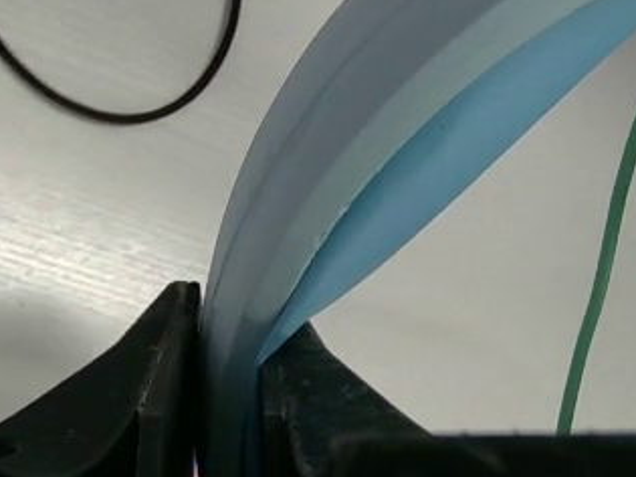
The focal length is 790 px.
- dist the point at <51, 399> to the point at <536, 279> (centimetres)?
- 43.2 cm
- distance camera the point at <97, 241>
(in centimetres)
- 30.7 cm
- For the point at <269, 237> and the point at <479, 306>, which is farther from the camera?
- the point at <479, 306>
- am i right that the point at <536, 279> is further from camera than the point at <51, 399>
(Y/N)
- Y
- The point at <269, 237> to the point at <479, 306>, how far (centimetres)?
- 36.5 cm
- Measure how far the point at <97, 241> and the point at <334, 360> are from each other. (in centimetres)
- 22.2 cm
